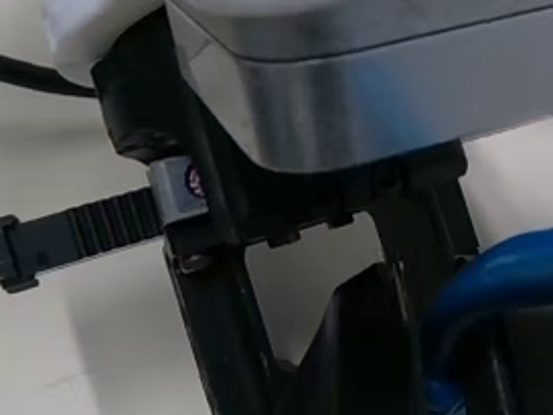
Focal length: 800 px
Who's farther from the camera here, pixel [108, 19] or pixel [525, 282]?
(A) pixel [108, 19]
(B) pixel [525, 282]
(A) pixel [108, 19]

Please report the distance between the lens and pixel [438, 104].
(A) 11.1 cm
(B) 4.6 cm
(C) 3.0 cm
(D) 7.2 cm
(D) 7.2 cm

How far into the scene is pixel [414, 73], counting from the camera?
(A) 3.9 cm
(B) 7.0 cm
(B) 7.0 cm

